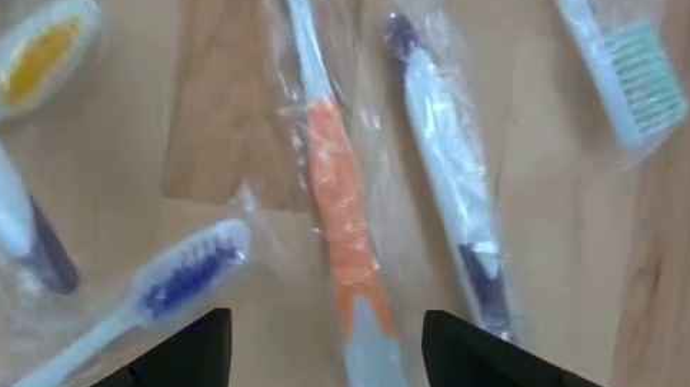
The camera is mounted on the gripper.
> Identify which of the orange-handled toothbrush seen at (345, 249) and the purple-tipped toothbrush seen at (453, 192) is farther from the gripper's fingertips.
purple-tipped toothbrush
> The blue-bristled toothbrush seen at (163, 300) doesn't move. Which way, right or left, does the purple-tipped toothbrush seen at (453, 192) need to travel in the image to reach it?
left
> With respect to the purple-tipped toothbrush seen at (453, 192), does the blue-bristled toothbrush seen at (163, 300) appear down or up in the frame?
down
